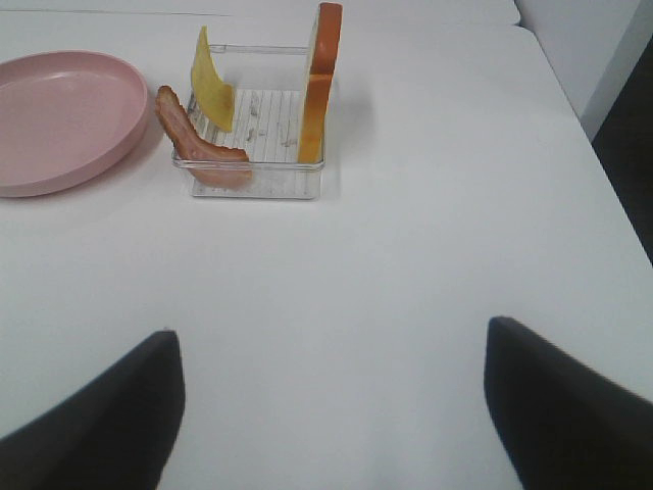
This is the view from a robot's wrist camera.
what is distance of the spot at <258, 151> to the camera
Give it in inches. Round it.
I'd estimate 20 inches.
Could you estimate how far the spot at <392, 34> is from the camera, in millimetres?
Approximately 657 millimetres.
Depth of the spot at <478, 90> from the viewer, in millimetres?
Roughly 585 millimetres.
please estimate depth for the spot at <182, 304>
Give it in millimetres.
Depth: 398 millimetres.
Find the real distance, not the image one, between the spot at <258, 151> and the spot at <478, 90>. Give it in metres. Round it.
Roughly 0.26 metres.
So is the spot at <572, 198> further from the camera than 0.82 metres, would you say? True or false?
False.
